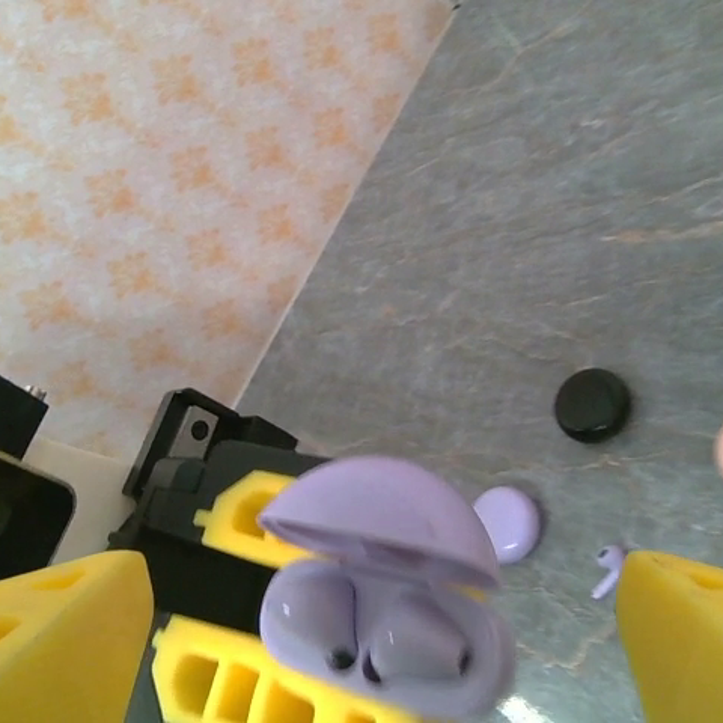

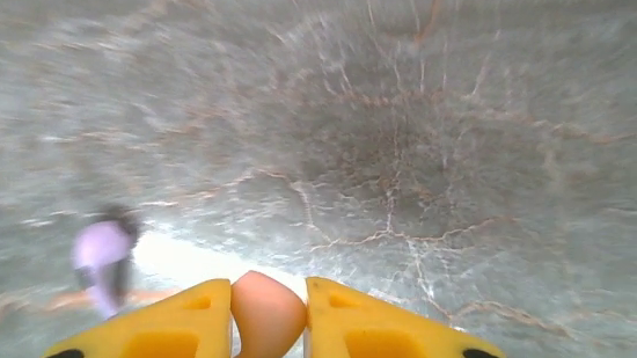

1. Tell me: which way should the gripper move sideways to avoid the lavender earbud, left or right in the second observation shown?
right
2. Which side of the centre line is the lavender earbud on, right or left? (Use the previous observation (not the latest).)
right
